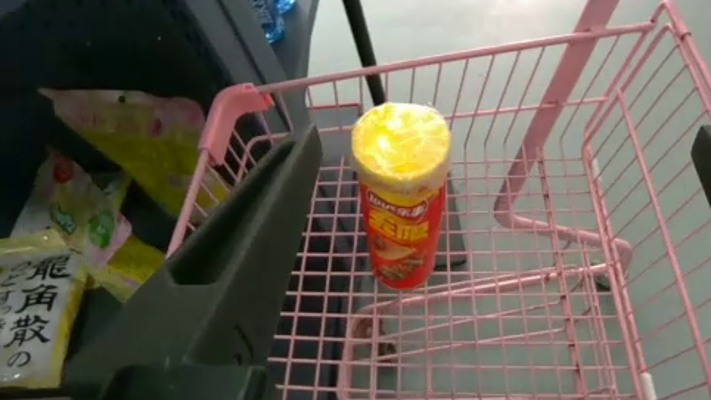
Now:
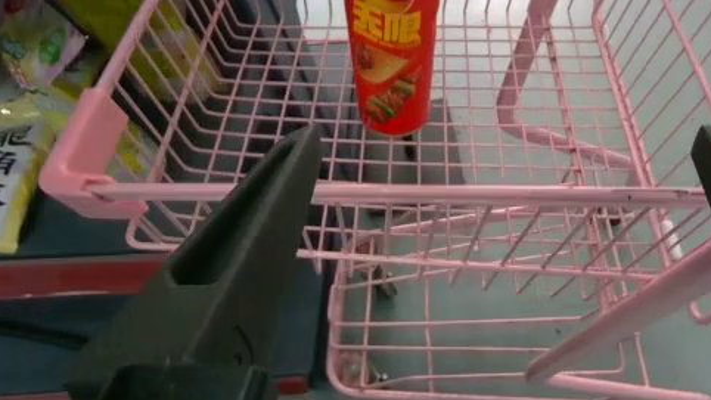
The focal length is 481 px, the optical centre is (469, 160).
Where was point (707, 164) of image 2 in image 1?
on the gripper
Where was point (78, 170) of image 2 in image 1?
hidden
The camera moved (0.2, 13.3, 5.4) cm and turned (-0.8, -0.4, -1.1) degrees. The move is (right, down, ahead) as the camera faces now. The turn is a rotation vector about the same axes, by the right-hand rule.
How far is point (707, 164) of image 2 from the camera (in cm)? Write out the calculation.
Match in image 1: it moves with the camera, so can't triangulate
Depth by eye ≈ 11.4 cm
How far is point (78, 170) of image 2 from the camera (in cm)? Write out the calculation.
Match in image 1: hidden, so can't triangulate
Depth by eye ≈ 26.9 cm
